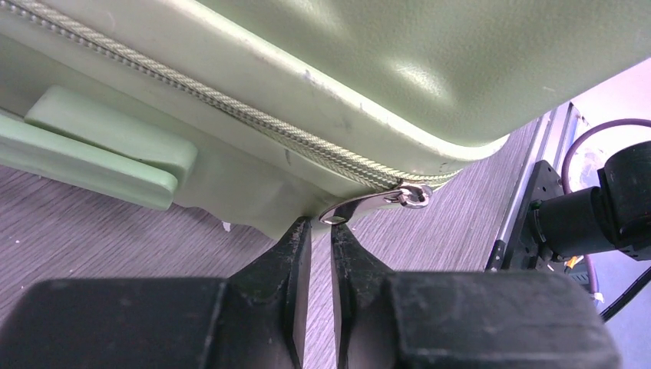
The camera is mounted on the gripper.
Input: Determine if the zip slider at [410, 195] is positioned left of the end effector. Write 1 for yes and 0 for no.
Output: 0
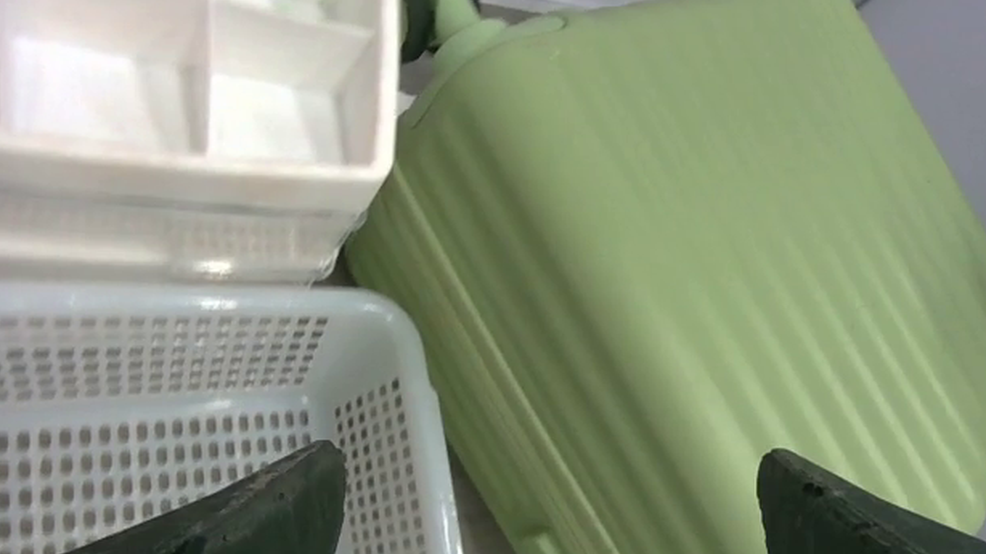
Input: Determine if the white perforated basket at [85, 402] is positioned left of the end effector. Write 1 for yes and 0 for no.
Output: 1
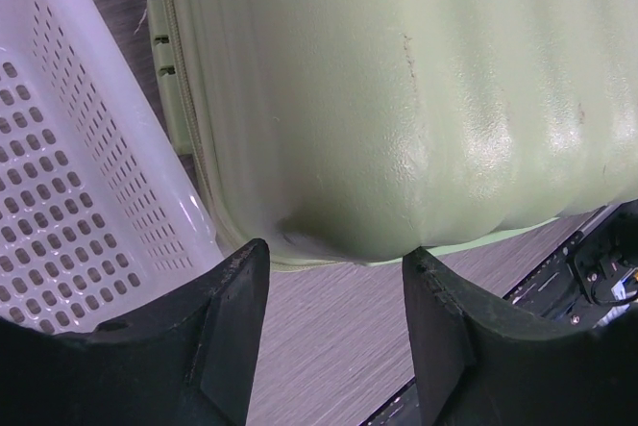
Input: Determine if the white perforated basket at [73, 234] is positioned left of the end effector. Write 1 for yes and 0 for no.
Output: 1
